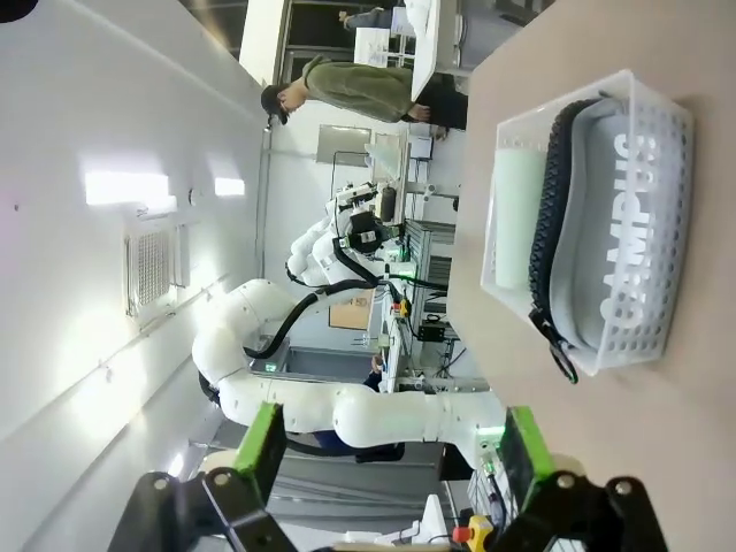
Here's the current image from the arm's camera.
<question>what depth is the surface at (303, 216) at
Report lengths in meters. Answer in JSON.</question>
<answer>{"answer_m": 5.134}</answer>
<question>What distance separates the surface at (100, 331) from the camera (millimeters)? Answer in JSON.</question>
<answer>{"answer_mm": 2121}</answer>
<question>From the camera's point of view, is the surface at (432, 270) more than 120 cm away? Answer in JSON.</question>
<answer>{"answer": true}</answer>
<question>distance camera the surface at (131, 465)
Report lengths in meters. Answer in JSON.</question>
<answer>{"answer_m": 2.432}</answer>
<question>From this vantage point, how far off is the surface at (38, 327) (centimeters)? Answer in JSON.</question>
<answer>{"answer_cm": 156.6}</answer>
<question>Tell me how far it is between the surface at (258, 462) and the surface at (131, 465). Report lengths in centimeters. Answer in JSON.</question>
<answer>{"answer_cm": 311.0}</answer>
